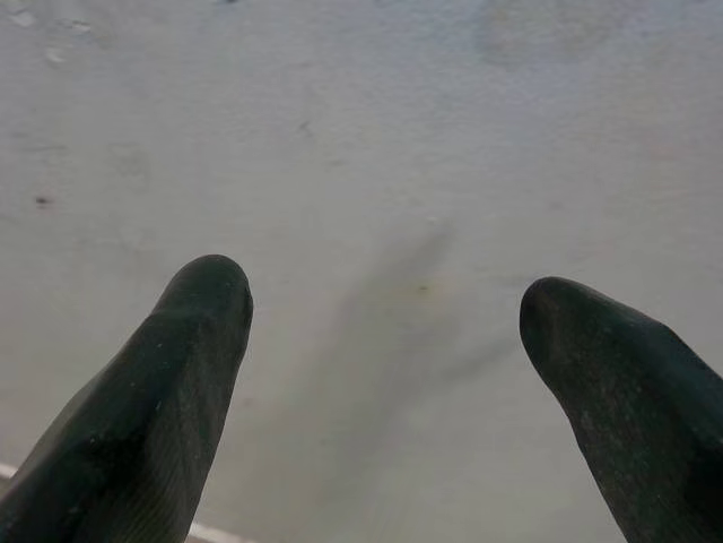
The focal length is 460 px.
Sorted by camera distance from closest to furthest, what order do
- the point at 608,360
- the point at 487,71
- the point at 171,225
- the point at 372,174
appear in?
the point at 608,360 → the point at 487,71 → the point at 372,174 → the point at 171,225

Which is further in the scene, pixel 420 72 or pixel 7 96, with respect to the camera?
pixel 7 96

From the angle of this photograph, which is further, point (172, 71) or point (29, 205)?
point (29, 205)

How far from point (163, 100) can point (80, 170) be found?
0.343 ft

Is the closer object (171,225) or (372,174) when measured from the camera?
(372,174)

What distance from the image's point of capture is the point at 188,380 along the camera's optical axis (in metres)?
0.066

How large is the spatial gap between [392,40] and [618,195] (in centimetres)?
16.6

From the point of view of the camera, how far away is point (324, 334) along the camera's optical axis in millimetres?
405

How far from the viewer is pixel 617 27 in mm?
237

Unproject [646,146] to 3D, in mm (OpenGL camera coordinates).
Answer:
(163, 73, -266)

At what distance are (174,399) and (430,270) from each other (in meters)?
0.292

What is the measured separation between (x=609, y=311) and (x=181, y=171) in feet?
1.062

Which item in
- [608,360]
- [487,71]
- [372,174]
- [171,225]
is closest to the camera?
[608,360]

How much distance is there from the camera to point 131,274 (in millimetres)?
409

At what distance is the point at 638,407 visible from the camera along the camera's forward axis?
0.067 metres

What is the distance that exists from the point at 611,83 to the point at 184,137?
0.272 m

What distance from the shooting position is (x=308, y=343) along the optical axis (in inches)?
16.34

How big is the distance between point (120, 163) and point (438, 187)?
0.781 ft

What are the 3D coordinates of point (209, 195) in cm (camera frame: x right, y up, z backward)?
(-11.8, 5.8, -34.5)

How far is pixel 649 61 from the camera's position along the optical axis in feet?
0.797

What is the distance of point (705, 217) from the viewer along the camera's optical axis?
279 millimetres

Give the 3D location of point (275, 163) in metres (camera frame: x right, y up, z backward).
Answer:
(-0.063, 0.075, -0.319)

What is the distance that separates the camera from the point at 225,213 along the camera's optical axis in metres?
0.351
